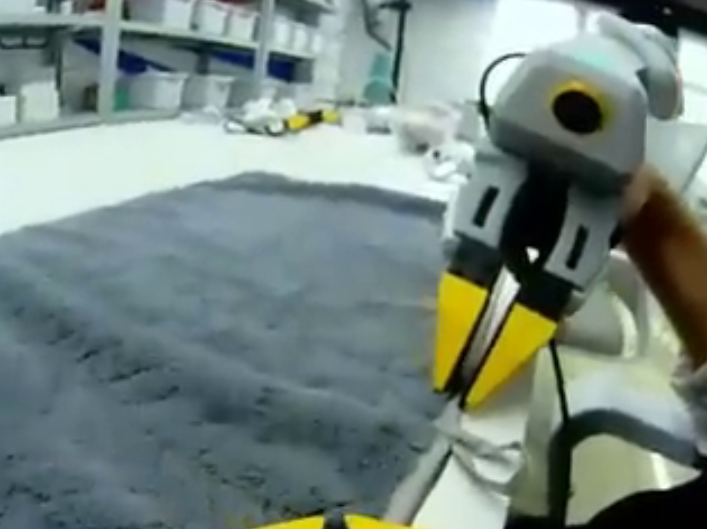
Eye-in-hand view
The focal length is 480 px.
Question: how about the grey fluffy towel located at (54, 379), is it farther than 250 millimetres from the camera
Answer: no

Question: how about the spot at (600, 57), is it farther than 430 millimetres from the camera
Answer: no

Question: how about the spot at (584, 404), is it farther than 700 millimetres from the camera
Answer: no

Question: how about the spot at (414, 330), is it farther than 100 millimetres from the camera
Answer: yes

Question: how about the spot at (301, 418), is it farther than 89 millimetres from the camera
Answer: yes

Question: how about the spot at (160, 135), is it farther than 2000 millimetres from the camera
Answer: no

